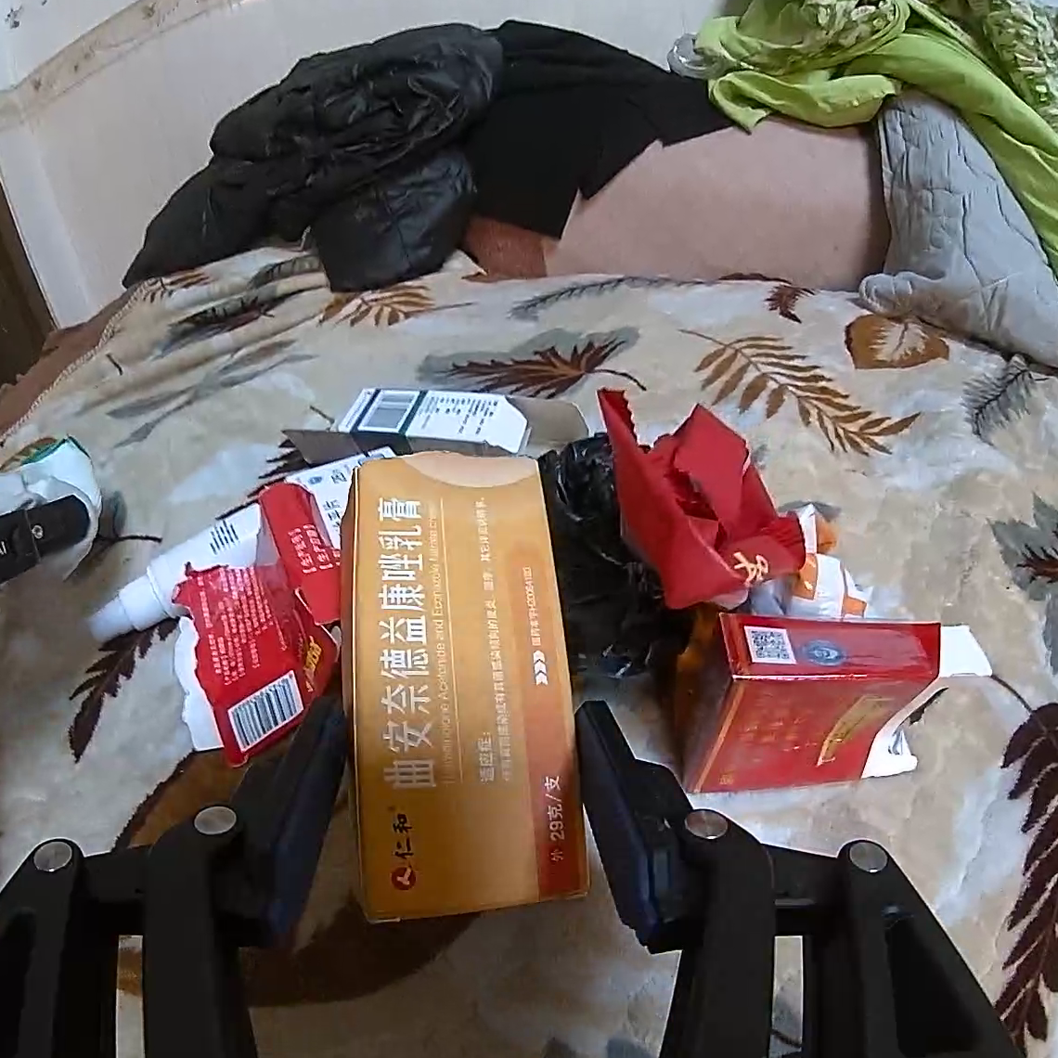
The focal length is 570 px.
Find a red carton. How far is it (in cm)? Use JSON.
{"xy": [778, 700], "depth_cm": 12.3}
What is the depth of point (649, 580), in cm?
15.3
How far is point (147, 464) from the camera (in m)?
0.301
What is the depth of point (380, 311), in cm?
46.1
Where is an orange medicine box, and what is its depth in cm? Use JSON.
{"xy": [453, 633], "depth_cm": 11.3}
